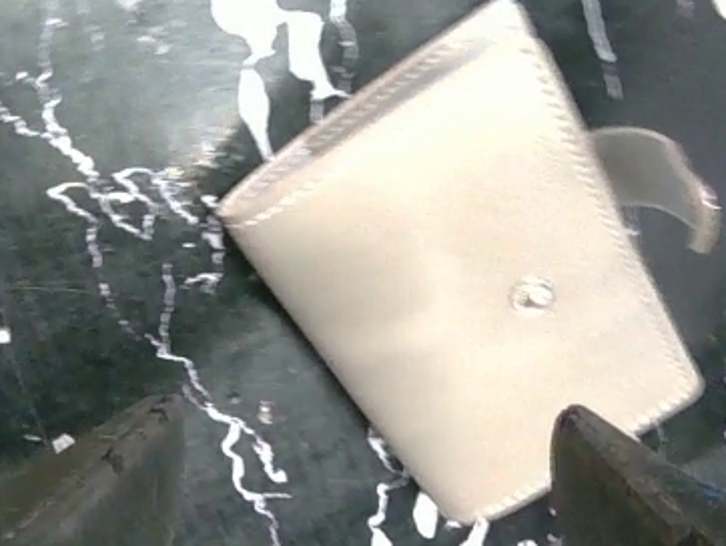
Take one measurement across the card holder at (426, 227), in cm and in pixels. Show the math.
Physical size ≈ 10.3 cm
Edge pixels: (374, 82), (629, 430)
Size in the image = √((629 − 374)² + (430 − 82)²) = 431 px
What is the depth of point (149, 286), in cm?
18.4
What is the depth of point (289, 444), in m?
0.212
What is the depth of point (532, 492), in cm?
21.9
